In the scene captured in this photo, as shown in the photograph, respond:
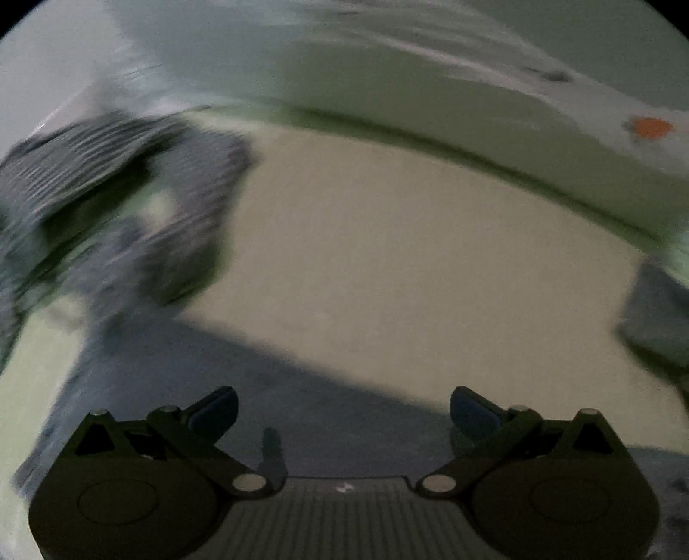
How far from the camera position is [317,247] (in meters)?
0.254

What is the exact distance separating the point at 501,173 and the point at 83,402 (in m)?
0.468

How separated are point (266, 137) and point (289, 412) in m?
0.313

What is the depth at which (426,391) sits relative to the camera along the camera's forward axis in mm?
199

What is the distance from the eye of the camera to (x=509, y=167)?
30.3cm

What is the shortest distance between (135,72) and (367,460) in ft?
2.046

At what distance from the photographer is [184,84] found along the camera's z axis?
1.161 feet

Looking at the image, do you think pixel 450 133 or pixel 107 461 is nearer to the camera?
pixel 107 461

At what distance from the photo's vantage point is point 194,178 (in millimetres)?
272

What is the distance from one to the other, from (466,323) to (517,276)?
7.4cm

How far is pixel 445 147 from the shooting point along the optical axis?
32.9 cm

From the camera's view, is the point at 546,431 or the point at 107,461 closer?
the point at 107,461

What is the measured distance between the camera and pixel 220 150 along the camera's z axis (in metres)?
0.291

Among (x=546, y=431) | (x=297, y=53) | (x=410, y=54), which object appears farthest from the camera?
(x=297, y=53)

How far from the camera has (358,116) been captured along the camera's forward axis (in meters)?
0.331

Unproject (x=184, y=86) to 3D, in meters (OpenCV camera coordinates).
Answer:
(-0.245, -0.344, 0.358)

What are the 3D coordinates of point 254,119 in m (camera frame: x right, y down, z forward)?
(-0.121, -0.255, 0.363)

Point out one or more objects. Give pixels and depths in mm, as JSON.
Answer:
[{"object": "pale mat", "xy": [387, 267], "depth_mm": 246}, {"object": "blurred checked shirt", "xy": [193, 194], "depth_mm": 266}]
